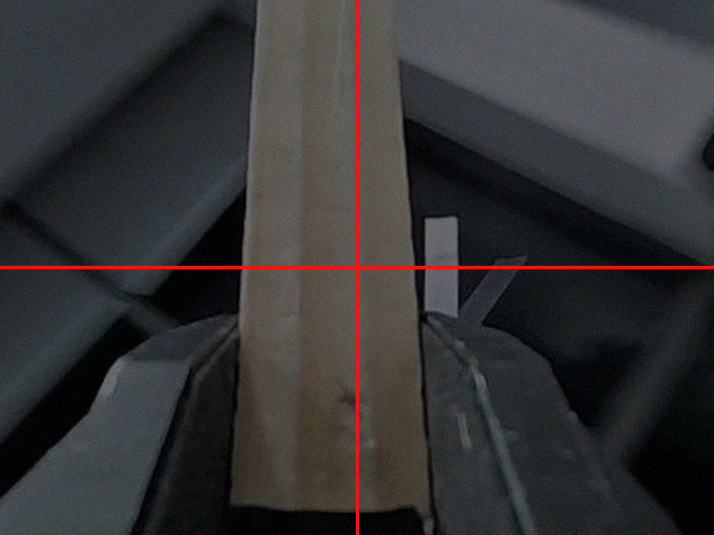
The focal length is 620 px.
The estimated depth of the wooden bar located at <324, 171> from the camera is 10.4 centimeters.
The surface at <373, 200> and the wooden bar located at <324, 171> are 1.0 centimeters apart.
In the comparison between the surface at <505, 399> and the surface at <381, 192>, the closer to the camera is the surface at <505, 399>.
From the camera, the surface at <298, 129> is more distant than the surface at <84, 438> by 4.7 centimeters.
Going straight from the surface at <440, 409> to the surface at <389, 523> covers 1.6 centimeters.
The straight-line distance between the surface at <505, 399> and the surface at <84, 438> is 4.3 centimeters.
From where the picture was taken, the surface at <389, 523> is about 7.8 centimeters away.
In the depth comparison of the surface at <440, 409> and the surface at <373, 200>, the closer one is the surface at <440, 409>.
